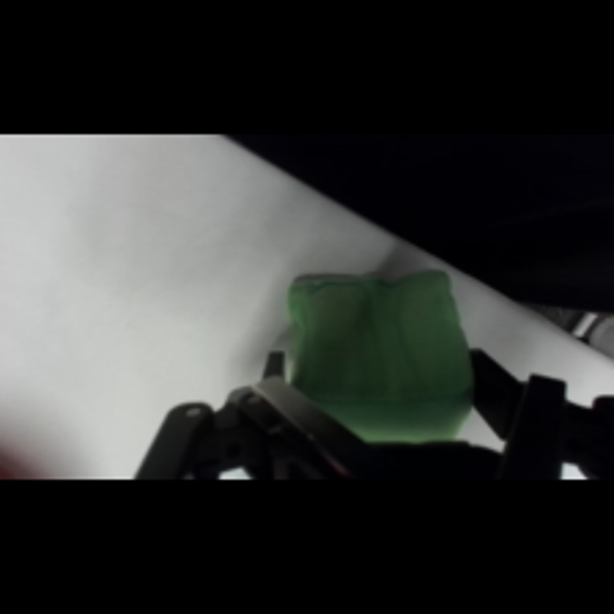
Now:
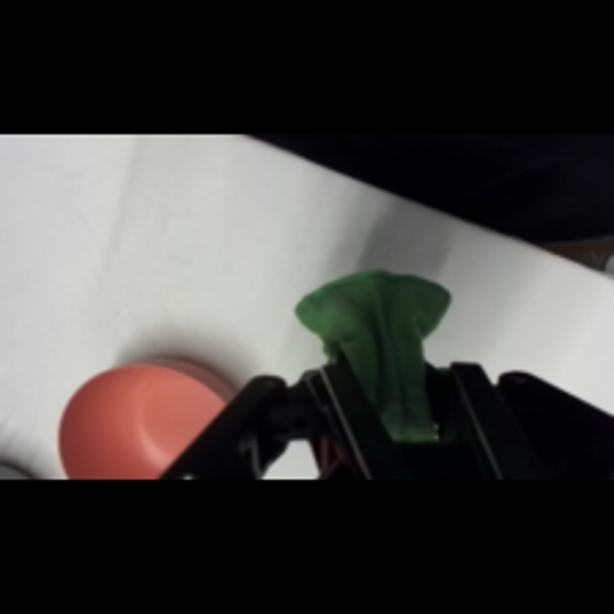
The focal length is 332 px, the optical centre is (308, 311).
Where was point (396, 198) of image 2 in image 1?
[359, 221]
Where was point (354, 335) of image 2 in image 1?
moved
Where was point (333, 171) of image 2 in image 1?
[254, 154]
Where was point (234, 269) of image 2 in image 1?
[59, 301]
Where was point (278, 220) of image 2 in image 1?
[147, 226]
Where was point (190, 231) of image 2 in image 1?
out of view
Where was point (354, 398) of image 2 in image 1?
on the gripper
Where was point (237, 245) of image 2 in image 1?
[67, 258]
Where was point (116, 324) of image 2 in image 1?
out of view
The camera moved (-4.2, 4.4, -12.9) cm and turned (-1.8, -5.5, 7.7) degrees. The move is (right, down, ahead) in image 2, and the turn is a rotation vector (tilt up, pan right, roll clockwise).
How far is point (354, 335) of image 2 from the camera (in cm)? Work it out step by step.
Match in image 1: it moved, so can't triangulate
Estimated depth ≈ 13.3 cm
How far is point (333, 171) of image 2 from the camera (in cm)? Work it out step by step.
Match in image 1: (254, 154)
Lens distortion: small
Corrected for the turn = (254, 154) rotated by (1.8, 5.5, -7.7) degrees = (264, 150)
Disparity in x = 264 − 333 = -69 px
Pixels from centre = 264 − 308 = -44 px
Depth = (focal length × move right − pixels from centre × move ahead) / disparity = (332 × (-4.2) − (-44) × (-12.9)) / (-69) = (-1394.4 − 567.6) / (-69) = -1962 / (-69) = 28.4 cm
